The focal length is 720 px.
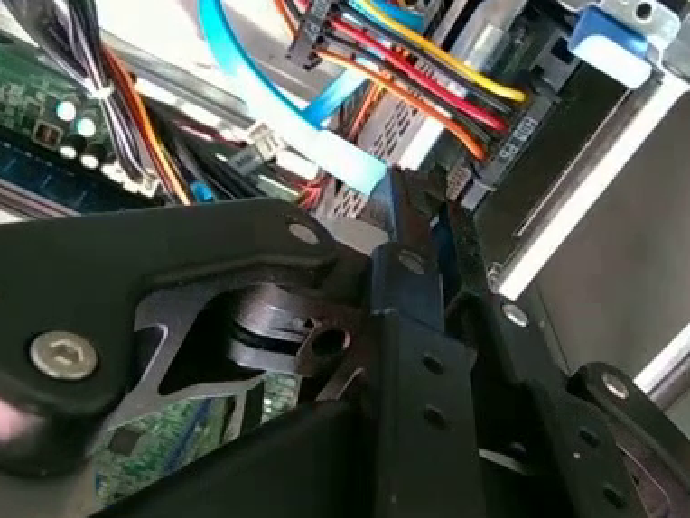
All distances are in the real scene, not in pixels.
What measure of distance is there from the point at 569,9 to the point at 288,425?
0.362 feet

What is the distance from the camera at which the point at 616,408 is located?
11.0 centimetres

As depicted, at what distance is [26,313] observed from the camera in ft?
0.243

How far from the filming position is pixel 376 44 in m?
0.152

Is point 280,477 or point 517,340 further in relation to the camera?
point 517,340

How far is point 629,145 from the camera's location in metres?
0.159

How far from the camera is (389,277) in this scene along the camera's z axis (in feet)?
0.367

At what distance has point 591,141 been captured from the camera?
162 mm

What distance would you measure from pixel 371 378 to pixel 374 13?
9.2 cm

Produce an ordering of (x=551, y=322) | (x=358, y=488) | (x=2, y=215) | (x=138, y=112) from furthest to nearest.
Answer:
(x=2, y=215)
(x=551, y=322)
(x=138, y=112)
(x=358, y=488)

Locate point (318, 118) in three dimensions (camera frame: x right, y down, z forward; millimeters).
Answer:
(-9, -51, 259)

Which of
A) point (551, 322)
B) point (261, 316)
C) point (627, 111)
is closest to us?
point (261, 316)

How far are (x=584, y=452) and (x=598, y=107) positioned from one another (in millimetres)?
94

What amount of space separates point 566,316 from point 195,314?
0.643 feet

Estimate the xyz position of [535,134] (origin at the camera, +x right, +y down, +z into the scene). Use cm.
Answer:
(4.1, -2.7, 15.2)

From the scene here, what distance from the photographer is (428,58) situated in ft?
0.495

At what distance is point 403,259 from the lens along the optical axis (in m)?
0.119

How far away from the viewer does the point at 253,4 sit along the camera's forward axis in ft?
0.969

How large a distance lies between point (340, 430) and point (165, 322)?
0.027 m

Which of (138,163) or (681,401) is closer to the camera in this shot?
(681,401)

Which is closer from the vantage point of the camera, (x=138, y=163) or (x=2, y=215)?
(x=138, y=163)

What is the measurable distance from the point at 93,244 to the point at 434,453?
48mm

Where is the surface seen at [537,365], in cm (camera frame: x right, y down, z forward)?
(3.0, 1.7, 11.2)
